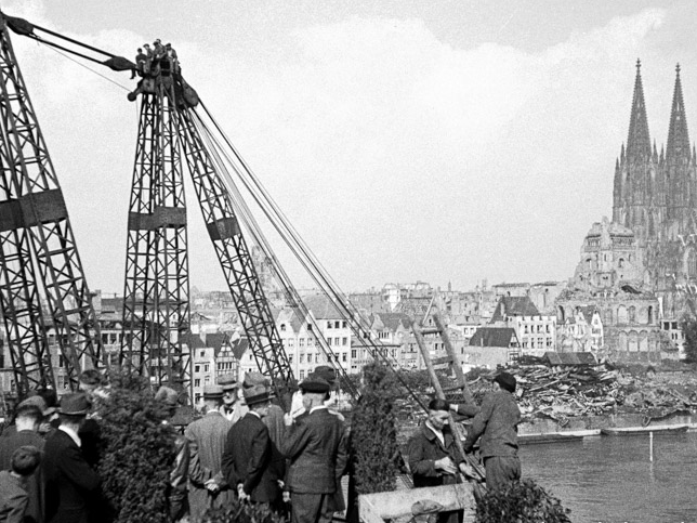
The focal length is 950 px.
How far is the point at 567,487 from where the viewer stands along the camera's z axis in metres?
44.0

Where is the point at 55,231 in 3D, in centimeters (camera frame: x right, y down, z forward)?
(-604, -62, 1950)

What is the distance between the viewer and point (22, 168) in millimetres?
18465

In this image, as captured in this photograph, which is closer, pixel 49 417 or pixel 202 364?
pixel 49 417

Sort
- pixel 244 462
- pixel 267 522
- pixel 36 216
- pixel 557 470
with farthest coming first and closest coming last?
pixel 557 470 → pixel 36 216 → pixel 244 462 → pixel 267 522

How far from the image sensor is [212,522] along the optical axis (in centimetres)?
414

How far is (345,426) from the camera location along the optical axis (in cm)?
659

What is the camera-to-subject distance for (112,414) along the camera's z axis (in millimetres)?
5300

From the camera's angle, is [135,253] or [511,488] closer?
[511,488]

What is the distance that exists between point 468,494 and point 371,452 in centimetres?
180

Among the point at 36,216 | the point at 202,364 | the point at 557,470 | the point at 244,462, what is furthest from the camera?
the point at 202,364

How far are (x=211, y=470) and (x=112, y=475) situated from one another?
1546mm

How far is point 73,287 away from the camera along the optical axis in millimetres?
20462

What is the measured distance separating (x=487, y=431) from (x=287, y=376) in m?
32.0

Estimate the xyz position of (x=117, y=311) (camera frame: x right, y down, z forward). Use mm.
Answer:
(-15616, 3364, 64003)

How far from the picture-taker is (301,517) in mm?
6150

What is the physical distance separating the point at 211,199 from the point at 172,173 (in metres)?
2.74

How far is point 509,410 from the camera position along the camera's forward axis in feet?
21.0

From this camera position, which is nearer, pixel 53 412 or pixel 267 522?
pixel 267 522

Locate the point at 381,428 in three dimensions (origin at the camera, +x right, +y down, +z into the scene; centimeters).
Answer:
(27, 138, 786)

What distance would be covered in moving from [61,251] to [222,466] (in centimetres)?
1409

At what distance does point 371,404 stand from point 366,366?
0.42 m

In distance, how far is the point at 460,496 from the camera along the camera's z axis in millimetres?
6042
